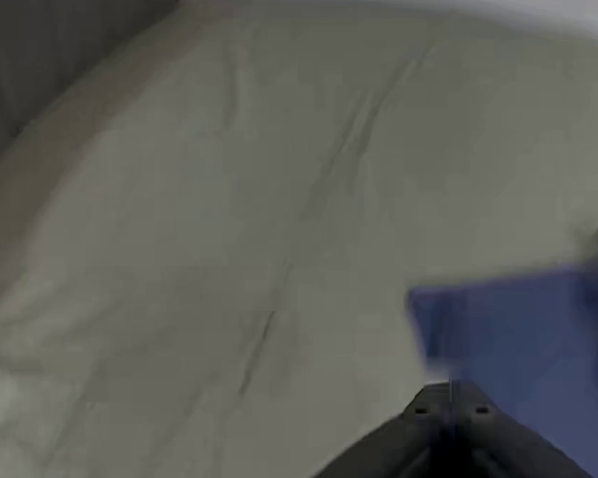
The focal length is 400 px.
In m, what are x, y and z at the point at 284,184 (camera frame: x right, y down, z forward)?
(-0.016, -0.056, 0.424)

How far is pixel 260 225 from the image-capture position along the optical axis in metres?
0.390

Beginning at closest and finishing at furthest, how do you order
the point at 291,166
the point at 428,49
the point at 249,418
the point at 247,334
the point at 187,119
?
the point at 249,418, the point at 247,334, the point at 291,166, the point at 187,119, the point at 428,49

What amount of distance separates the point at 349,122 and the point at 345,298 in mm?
253

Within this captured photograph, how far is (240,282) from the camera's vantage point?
1.146ft

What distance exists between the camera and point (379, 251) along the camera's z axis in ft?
1.160

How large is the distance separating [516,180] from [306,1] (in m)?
0.718

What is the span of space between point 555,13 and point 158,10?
1004mm

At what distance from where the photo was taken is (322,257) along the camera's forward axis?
357mm

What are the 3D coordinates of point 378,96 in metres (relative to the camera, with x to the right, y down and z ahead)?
(0.102, -0.197, 0.528)

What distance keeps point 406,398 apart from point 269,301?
134mm

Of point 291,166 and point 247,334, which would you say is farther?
point 291,166

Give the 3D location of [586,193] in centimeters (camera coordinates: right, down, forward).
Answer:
(32.2, -5.2, 37.2)

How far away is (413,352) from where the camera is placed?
0.941 ft

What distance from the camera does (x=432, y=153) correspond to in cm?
43.8

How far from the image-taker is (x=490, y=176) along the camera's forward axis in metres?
0.404

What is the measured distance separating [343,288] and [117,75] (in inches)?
23.33

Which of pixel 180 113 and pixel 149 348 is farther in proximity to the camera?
pixel 180 113

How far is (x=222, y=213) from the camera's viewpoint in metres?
0.406

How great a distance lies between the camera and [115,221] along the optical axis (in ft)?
1.365

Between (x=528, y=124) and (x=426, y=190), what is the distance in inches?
8.60

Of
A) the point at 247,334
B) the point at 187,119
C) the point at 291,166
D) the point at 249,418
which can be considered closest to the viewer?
the point at 249,418

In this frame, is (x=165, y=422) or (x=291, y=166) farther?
(x=291, y=166)
